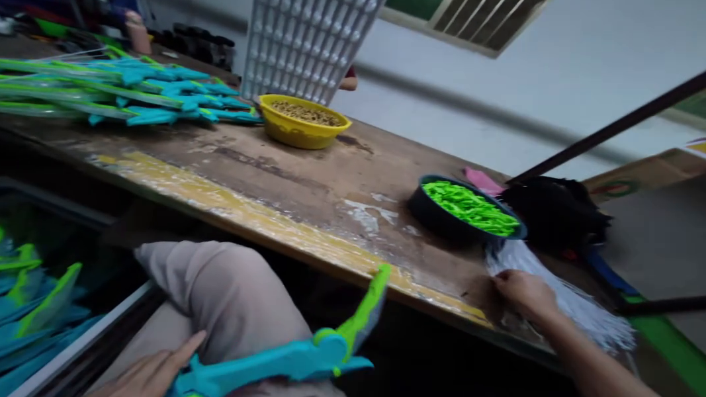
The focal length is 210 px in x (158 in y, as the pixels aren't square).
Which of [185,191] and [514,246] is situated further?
[514,246]

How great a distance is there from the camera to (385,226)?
51.7cm

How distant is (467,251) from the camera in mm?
580

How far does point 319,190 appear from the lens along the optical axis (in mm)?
523

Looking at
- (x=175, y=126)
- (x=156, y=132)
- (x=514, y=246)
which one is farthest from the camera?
(x=514, y=246)

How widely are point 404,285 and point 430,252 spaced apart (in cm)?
15.0

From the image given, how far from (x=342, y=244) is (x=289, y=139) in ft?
1.546

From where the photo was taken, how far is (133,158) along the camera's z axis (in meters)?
0.345

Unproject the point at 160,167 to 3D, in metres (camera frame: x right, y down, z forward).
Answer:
(-0.395, -0.087, 0.356)

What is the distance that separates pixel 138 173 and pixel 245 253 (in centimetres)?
29.6

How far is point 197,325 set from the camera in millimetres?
251

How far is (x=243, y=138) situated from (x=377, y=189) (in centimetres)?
46.1

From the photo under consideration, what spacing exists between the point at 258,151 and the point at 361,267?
488 mm

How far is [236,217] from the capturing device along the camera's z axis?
34.0cm

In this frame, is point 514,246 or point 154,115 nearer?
point 154,115

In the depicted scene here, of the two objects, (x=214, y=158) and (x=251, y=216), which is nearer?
(x=251, y=216)

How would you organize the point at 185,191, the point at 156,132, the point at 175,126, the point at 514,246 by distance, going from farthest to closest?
the point at 514,246, the point at 175,126, the point at 156,132, the point at 185,191

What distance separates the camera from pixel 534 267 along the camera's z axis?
587mm

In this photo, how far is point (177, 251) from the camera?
310mm

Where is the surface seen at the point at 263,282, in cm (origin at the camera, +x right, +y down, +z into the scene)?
(-13.9, 17.4, 29.5)

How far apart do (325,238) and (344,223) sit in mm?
75

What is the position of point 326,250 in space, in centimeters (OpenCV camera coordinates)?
(-5.0, 12.8, 37.3)

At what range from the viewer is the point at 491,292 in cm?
48.4
